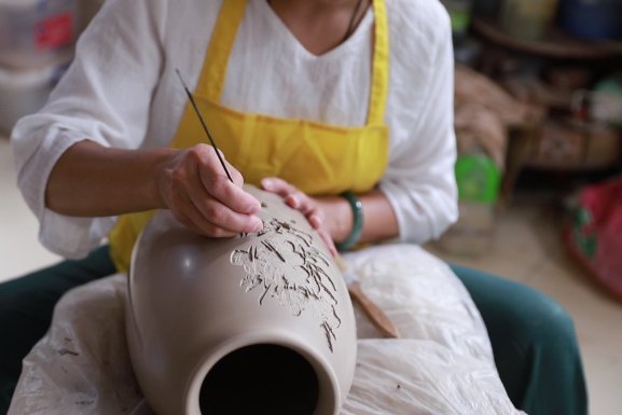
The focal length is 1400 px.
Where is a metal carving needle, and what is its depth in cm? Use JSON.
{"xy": [204, 125], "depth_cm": 151.0}
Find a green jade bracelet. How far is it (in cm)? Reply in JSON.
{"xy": [355, 222], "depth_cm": 177.6}
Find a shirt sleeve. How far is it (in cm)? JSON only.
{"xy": [428, 156], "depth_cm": 184.2}
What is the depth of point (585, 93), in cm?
275.3
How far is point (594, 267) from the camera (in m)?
2.64
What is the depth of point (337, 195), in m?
1.80
